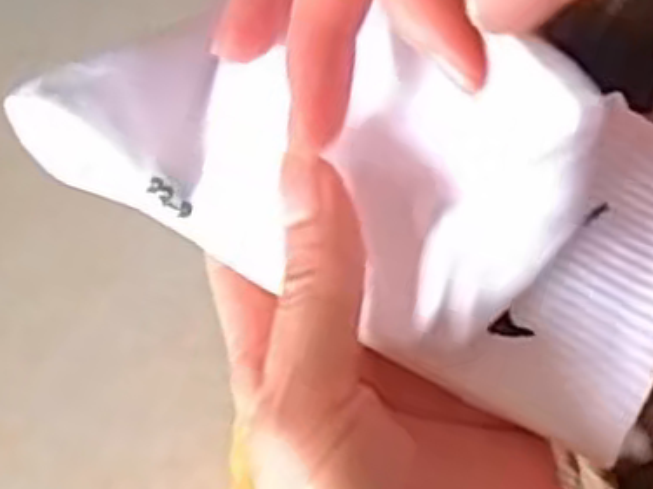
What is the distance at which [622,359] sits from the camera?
0.260m

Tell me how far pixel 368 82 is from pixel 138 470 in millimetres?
281

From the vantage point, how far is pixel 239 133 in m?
0.288

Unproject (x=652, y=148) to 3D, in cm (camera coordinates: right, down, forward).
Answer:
(7.9, -2.3, 27.4)

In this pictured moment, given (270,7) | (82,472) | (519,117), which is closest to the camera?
(519,117)

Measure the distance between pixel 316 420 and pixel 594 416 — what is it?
0.224 ft

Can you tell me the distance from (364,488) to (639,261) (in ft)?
0.282

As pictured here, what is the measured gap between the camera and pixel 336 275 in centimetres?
24.9

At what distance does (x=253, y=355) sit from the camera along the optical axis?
285 millimetres

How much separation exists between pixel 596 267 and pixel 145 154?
113mm

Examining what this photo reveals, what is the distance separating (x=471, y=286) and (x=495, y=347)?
3.1 cm

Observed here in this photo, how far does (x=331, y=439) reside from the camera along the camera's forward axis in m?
0.237

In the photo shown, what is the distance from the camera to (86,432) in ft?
1.653

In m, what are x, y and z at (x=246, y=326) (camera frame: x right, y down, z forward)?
(-0.020, 0.021, 0.291)

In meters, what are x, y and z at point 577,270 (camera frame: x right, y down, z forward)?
(0.059, 0.006, 0.267)

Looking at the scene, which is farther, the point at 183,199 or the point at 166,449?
the point at 166,449

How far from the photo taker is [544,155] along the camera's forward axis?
0.238 meters

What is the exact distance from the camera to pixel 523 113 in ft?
0.791

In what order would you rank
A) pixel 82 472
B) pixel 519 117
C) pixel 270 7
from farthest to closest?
pixel 82 472
pixel 270 7
pixel 519 117

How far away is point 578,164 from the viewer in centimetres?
23.7

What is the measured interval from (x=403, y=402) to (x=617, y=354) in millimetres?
58
